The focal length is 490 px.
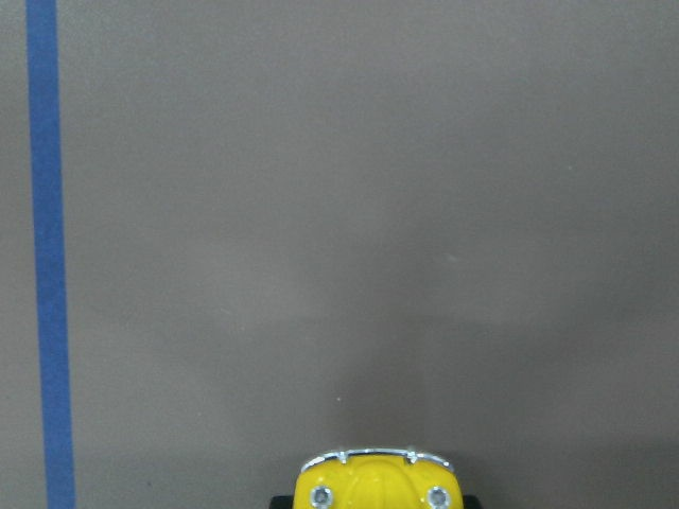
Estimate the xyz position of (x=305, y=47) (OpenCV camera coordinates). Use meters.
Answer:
(-0.012, -0.071, 0.167)

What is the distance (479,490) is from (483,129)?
0.128 metres

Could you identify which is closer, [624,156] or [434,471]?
[434,471]

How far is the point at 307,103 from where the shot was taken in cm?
16.8

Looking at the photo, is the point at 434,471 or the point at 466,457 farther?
the point at 466,457

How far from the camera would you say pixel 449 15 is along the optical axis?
16.6cm

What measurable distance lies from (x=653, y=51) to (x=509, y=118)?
53 mm

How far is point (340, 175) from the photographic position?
6.68 inches

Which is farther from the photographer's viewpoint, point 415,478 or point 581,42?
point 581,42

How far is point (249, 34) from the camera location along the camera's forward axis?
0.547 ft

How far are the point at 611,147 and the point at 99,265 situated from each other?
18.2 cm

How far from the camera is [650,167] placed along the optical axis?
168 mm

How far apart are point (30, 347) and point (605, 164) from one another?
0.693ft

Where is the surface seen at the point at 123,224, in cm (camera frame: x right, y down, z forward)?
(-7.5, -1.1, 17.1)

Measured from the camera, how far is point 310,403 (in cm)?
17.5

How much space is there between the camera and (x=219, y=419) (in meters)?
0.176

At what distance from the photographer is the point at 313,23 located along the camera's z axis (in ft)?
0.546

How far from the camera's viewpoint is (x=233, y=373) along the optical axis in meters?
0.174

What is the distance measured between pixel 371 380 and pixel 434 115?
9.5 centimetres

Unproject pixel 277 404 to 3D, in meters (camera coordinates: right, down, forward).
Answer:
(-0.022, 0.053, 0.175)

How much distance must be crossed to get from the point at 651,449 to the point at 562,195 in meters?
0.097
